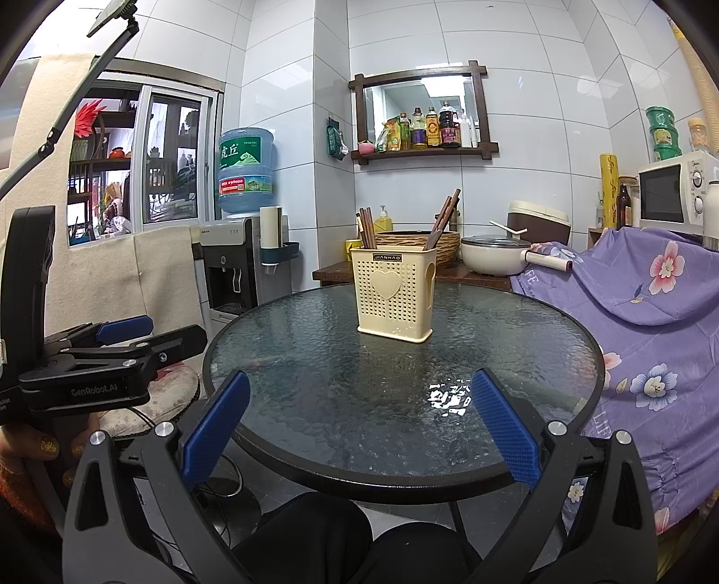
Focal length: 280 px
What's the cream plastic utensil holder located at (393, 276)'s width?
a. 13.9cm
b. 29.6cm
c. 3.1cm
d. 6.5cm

a

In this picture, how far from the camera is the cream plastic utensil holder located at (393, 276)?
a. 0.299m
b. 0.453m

b

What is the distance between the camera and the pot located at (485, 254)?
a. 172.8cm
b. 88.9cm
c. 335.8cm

b

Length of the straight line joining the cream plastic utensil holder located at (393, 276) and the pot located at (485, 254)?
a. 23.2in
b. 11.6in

a

